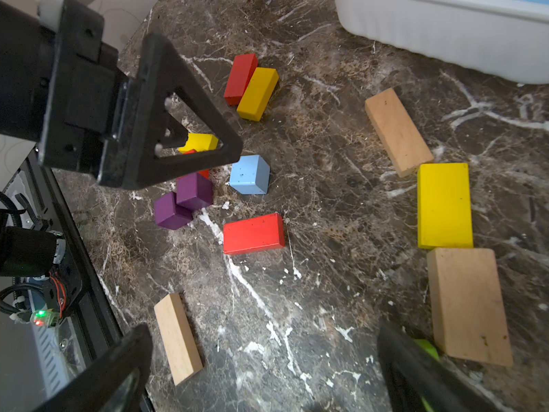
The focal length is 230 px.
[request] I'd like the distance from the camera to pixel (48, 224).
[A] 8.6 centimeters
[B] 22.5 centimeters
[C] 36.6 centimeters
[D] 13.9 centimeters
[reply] C
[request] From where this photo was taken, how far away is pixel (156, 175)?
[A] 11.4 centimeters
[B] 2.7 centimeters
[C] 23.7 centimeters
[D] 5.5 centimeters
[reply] A
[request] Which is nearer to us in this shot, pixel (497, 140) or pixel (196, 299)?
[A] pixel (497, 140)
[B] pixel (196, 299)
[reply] A
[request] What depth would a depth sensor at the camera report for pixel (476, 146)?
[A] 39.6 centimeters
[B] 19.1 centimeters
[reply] B
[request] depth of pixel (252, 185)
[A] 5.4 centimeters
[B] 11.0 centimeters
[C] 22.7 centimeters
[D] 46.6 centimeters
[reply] C
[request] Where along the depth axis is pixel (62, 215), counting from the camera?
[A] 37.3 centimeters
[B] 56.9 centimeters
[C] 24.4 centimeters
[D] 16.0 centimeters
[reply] A
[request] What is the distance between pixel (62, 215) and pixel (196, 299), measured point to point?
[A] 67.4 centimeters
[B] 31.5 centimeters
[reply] B
